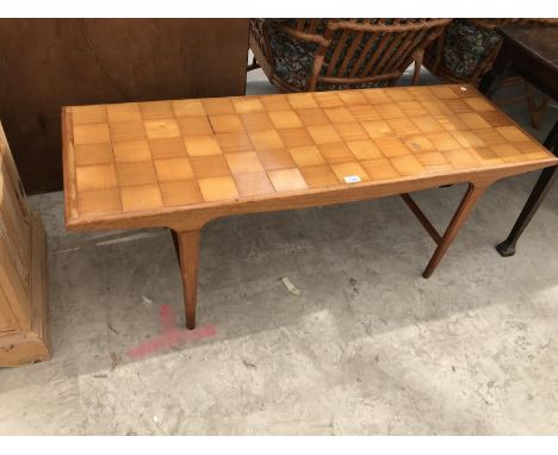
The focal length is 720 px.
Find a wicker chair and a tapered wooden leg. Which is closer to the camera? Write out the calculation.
Wicker chair: at (339, 50), depth: about 235.2 cm
Tapered wooden leg: at (188, 272), depth: about 203.6 cm
Compare the depths: 203.6 < 235.2
Answer: tapered wooden leg
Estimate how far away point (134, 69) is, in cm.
235.8
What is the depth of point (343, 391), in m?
2.155
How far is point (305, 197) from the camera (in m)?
1.934
